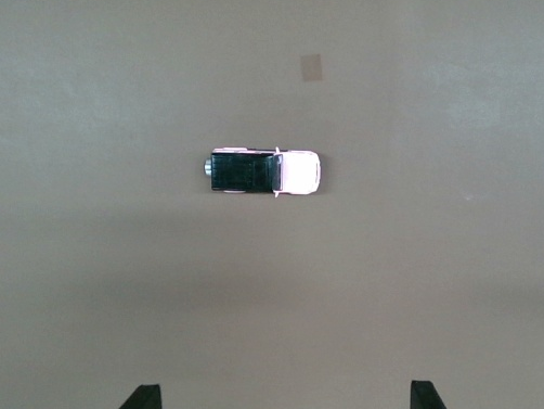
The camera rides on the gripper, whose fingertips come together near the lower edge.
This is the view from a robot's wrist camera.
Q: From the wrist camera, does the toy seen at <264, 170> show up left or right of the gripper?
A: left
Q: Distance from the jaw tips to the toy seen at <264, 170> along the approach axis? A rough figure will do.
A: approx. 33 cm
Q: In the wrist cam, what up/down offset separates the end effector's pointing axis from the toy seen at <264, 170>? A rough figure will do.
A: 10 cm up
